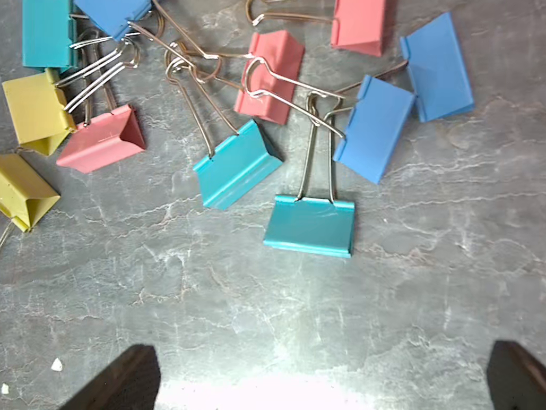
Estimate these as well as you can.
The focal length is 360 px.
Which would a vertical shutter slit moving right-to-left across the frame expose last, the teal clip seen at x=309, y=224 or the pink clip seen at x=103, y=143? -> the pink clip
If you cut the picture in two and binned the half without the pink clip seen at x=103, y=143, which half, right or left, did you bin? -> right
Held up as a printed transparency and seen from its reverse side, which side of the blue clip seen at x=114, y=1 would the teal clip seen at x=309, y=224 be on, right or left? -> left
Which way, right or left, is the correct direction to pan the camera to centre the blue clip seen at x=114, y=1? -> left
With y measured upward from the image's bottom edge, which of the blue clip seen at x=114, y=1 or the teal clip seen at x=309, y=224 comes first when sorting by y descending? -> the blue clip
